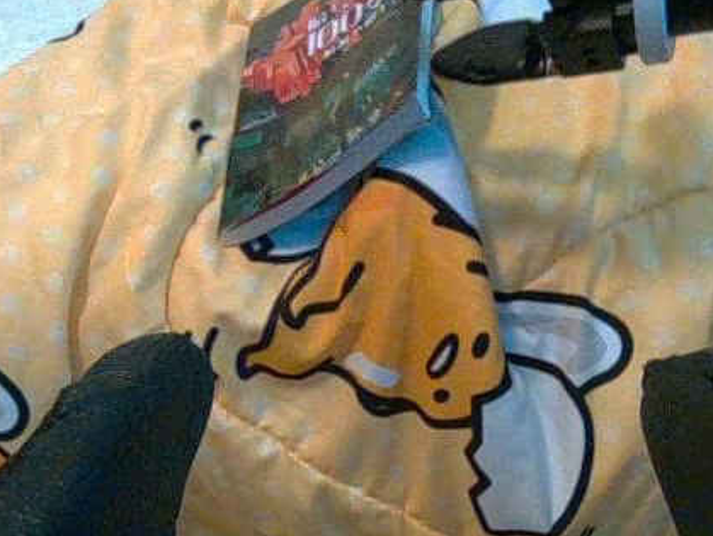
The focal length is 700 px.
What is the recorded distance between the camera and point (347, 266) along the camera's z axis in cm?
36.5

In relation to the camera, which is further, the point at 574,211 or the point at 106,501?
the point at 574,211

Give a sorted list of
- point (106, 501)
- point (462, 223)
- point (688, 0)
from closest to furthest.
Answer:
point (106, 501)
point (688, 0)
point (462, 223)

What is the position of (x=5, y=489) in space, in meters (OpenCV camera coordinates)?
(-0.032, 0.020, 0.063)

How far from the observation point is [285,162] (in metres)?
0.390

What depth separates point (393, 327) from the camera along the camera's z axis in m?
0.352

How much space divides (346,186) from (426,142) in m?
0.052

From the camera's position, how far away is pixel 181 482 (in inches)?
3.52

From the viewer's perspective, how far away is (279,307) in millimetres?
371

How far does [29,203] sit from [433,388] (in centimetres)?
25.2

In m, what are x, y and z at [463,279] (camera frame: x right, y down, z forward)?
(0.052, 0.006, 0.333)

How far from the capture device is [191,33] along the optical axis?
1.616 feet

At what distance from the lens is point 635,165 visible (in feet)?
1.274

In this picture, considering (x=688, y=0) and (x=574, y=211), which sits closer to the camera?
(x=688, y=0)

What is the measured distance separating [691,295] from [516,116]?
13.9cm

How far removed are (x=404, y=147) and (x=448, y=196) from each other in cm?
3.9

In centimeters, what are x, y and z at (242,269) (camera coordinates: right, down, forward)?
(-6.2, 0.2, 38.1)

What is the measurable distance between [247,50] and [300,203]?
0.512 ft

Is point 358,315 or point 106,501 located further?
point 358,315

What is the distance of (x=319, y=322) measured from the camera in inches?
14.50

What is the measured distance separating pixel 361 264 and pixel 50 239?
0.580 ft

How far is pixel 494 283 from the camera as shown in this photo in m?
0.368

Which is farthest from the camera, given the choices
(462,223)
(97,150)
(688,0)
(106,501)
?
(97,150)
